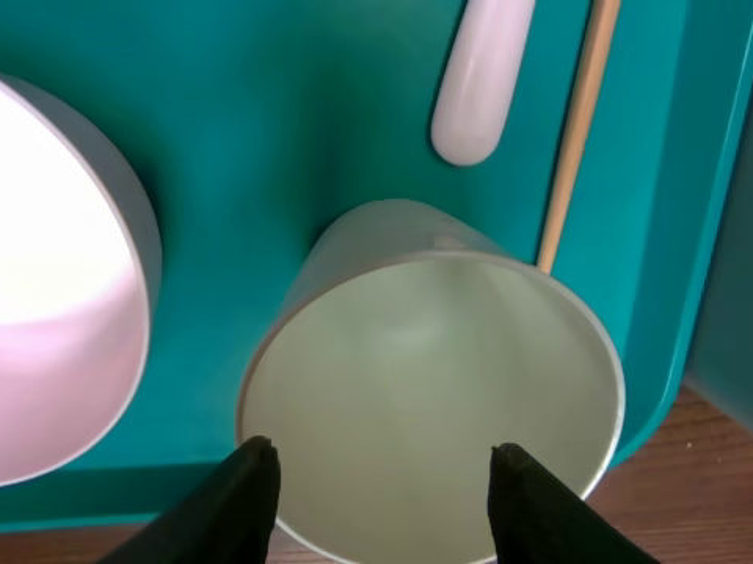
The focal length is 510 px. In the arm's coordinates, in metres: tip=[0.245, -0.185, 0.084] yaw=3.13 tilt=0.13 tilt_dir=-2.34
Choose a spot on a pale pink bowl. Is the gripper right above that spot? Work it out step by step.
Pale pink bowl: at (24, 243)
Spot straight below the gripper: (360, 292)
Offset right in the picture ≈ -0.108 m
Offset up in the picture ≈ 0.018 m
Picture right, in the arm's axes = (cos(yaw), sin(yaw)) = (cos(3.13), sin(3.13)) = (-1.000, 0.012)
Picture up, in the arm's axes = (-sin(yaw), cos(yaw)) = (-0.012, -1.000)
Move = offset right · picture right + offset up · picture up = -0.108 · (-1.000, 0.012) + 0.018 · (-0.012, -1.000) = (0.108, -0.019) m
New position = tip + move = (0.245, -0.185) + (0.108, -0.019) = (0.353, -0.204) m
Distance to move = √(0.108² + (-0.019)²) = 0.110 m
Lined up (within 0.02 m)? 0.110 ≥ 0.02, so no
